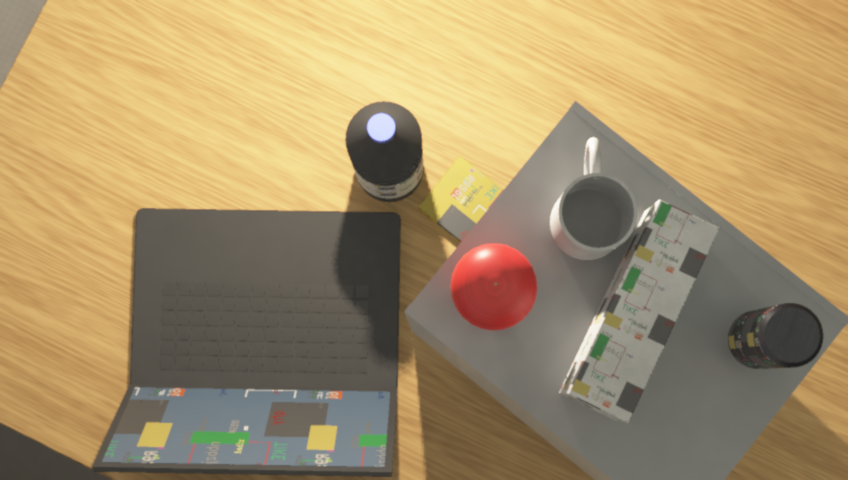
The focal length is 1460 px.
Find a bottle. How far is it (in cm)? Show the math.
Location: (386, 150)
Edge pixels: (348, 154), (422, 148)
Size in the image = √((422 − 348)² + (154 − 148)²) = 74 px
Physical size ≈ 8.4 cm
Depth = focal length × physical size / size in the image = 1460 × 8.4 / 74 = 165.7 cm
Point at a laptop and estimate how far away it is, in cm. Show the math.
Location: (261, 344)
Edge pixels: (131, 339), (398, 344)
Size in the image = √((398 − 131)² + (344 − 339)²) = 267 px
Physical size ≈ 34.1 cm
Depth = focal length × physical size / size in the image = 1460 × 34.1 / 267 = 186.5 cm
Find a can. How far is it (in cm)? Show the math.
Location: (776, 337)
Edge pixels: (774, 306), (777, 367)
Size in the image = √((777 − 774)² + (367 − 306)²) = 61 px
Physical size ≈ 5.0 cm
Depth = focal length × physical size / size in the image = 1460 × 5.0 / 61 = 119.7 cm
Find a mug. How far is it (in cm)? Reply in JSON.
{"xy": [593, 211], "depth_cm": 133.1}
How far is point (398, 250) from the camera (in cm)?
187.4
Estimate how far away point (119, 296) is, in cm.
188.3
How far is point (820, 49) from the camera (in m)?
1.908
